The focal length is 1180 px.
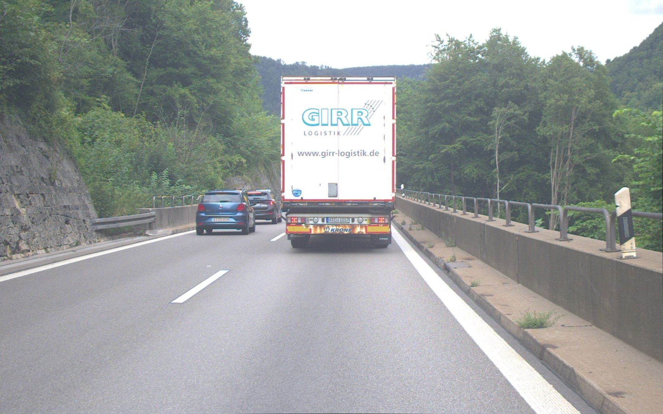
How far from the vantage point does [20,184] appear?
26095 mm

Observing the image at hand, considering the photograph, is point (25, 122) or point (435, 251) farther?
point (25, 122)

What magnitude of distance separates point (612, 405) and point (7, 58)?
22.3 m

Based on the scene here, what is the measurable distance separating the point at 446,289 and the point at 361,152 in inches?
323

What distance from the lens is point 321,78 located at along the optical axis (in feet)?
83.3

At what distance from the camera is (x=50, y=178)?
2863cm

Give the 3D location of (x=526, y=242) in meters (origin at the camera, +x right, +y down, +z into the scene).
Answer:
(2.79, 0.56, 16.76)

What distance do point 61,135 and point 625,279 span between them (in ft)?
75.3

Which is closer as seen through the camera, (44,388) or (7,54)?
(44,388)

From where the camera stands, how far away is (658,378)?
28.1ft

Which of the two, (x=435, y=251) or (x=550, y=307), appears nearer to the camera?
(x=550, y=307)

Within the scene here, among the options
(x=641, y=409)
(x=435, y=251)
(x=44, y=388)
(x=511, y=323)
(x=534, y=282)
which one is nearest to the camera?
(x=641, y=409)

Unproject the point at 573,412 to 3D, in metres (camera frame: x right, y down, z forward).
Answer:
(1.68, 1.43, 8.12)

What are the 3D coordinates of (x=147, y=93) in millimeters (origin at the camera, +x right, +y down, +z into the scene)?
(-12257, -7341, 79669)

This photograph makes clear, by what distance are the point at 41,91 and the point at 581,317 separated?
20.1m

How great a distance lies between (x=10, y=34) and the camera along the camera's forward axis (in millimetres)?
28253

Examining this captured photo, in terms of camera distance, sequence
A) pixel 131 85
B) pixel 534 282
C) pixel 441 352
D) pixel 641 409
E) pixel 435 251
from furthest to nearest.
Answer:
1. pixel 131 85
2. pixel 435 251
3. pixel 534 282
4. pixel 441 352
5. pixel 641 409

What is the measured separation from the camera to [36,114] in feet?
96.8

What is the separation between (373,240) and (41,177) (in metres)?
7.97

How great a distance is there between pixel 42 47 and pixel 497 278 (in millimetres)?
15529

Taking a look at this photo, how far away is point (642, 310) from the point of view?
388 inches

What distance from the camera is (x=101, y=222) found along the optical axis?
32.2 metres

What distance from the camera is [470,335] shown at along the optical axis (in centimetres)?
1229
